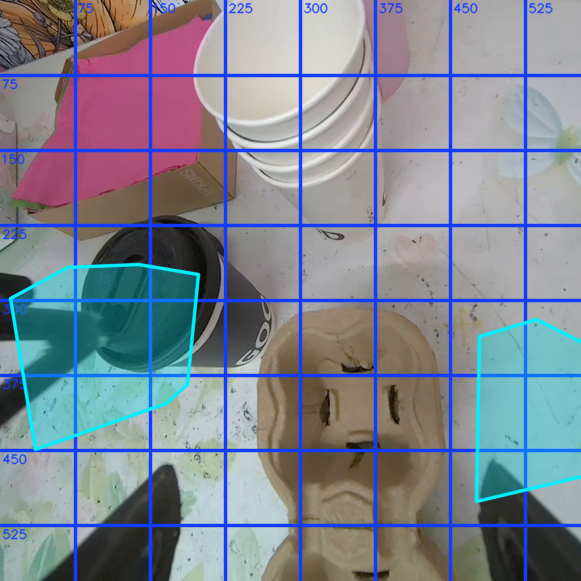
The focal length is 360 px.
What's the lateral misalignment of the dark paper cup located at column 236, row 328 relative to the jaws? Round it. Centering the tool tip on the dark paper cup located at column 236, row 328 calls for a sideways translation of 6 cm left.
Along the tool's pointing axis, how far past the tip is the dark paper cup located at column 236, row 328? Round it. The forward offset of the dark paper cup located at column 236, row 328 from the gripper's fingertips along the gripper's pointing direction is 14 cm.
